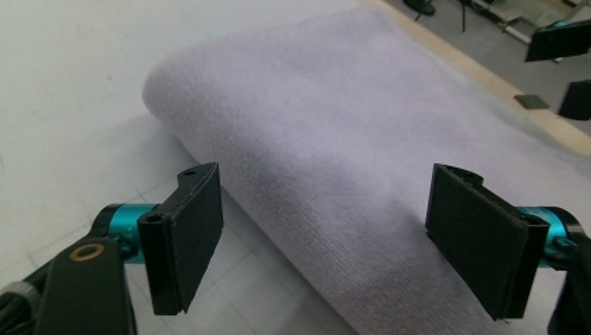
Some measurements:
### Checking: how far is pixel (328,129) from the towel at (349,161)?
1.6 cm

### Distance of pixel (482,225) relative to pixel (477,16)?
327.3 cm

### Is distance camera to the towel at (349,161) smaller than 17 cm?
yes

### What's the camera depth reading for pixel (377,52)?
18.3 cm

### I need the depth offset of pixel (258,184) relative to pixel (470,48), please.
-202.5 cm

